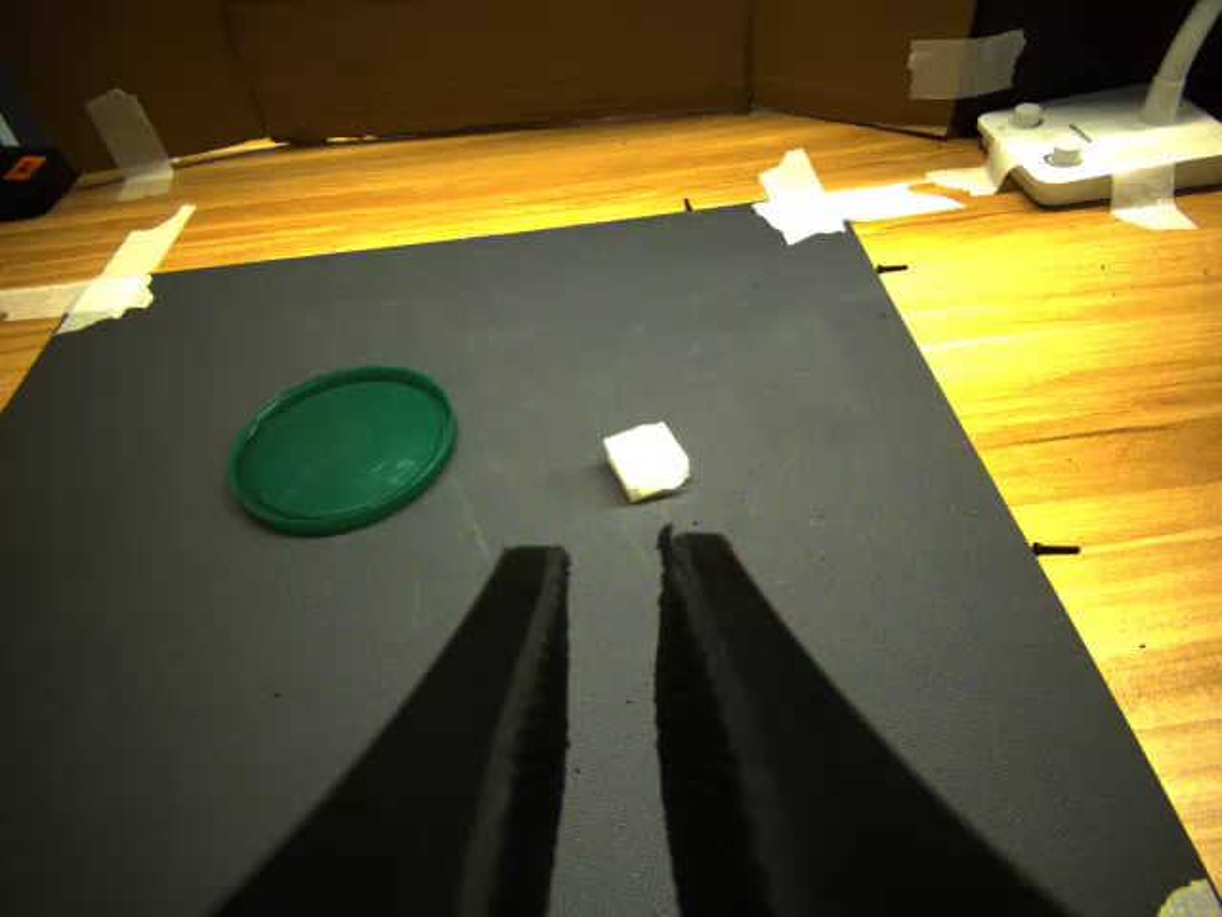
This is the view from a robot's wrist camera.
| object width the terminal (centimetres) | 2.3 |
| the lid depth (from camera) (centimetres) | 38.4 |
| viewer distance to the terminal (centimetres) | 35.4 |
| estimated 3D distance, the terminal at (644, 461) to the lid at (346, 449) (centimetres) | 10.2 |
